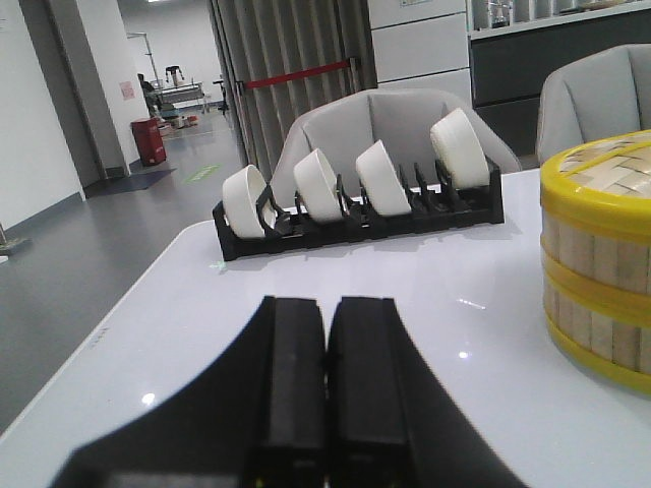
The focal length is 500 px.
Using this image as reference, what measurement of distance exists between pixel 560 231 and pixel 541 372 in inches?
4.40

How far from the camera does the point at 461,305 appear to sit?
0.507 m

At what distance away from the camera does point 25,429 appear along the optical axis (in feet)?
1.434

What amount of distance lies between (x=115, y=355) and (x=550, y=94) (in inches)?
39.76

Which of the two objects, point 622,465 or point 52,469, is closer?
point 622,465

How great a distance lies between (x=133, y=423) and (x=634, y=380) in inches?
15.15

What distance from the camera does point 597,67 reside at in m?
1.103

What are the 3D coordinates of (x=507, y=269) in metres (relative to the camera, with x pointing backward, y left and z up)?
(-0.563, -0.203, -0.055)

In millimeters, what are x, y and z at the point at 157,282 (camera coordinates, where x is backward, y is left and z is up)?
(-701, 237, -85)

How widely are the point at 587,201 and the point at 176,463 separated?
34.9cm

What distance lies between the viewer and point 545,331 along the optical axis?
0.441 m

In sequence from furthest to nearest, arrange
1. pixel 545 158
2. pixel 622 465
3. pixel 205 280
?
pixel 545 158, pixel 205 280, pixel 622 465

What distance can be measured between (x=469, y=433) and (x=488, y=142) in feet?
3.284

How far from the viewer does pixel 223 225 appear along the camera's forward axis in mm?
718

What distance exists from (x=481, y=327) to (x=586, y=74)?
2.862 ft

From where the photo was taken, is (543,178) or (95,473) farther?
(543,178)

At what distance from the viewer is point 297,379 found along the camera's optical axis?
8.7 centimetres

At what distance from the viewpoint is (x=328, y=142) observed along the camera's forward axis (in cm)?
110.6

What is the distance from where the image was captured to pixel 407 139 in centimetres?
111.9

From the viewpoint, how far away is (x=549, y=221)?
39.8cm

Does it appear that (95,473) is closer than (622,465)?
Yes

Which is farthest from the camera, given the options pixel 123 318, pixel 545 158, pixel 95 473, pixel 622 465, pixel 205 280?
pixel 545 158

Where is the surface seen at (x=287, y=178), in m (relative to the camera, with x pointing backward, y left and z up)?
(-0.977, 0.077, 0.084)
